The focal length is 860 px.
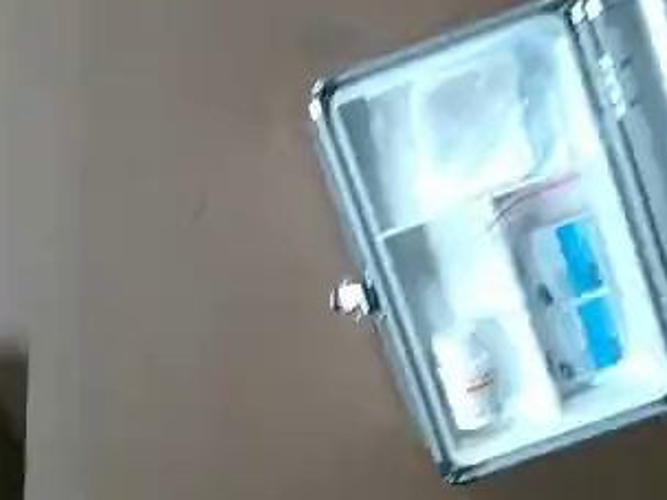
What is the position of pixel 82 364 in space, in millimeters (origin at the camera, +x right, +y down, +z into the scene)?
(-182, 83, 601)

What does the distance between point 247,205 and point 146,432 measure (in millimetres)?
181

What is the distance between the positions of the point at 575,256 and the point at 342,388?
189 millimetres

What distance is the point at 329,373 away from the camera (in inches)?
24.14

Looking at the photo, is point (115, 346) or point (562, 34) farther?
point (115, 346)

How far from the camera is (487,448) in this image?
1.727ft

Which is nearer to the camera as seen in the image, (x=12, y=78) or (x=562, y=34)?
(x=562, y=34)

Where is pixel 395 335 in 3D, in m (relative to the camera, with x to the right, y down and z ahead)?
(0.037, 0.053, 0.519)

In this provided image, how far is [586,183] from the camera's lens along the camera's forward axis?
0.530 m

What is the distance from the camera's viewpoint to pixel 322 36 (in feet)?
1.960

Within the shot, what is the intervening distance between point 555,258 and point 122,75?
0.314 metres

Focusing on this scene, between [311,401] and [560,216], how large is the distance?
217 millimetres

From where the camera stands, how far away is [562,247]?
53.1cm

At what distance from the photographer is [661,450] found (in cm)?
63.2

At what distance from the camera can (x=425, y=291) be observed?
0.527 m

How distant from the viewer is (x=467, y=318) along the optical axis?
1.739ft

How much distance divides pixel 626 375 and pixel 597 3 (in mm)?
222

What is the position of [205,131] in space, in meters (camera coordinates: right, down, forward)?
(-0.090, -0.082, 0.597)

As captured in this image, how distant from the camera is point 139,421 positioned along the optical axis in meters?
0.606

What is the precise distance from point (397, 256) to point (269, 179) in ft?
0.414
